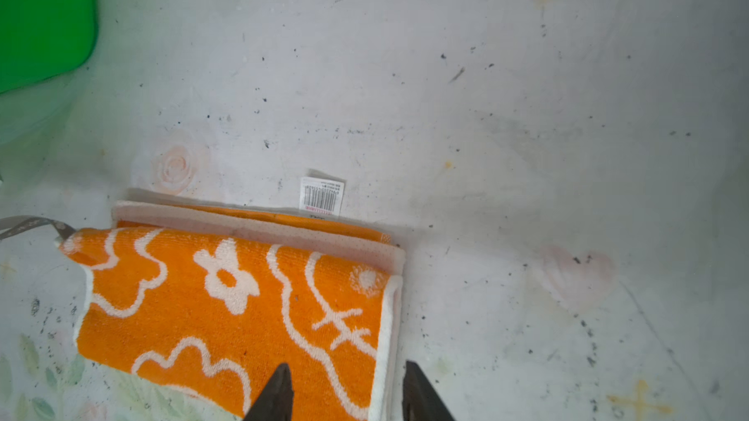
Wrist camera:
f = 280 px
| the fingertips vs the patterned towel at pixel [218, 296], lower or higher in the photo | Lower |
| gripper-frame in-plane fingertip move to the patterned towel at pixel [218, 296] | Left: 89 mm and down: 46 mm |
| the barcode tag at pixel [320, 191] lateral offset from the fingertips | Left: 17 mm |
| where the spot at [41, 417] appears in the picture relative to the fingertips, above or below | Below |
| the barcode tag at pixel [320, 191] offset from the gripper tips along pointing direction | 117 mm |
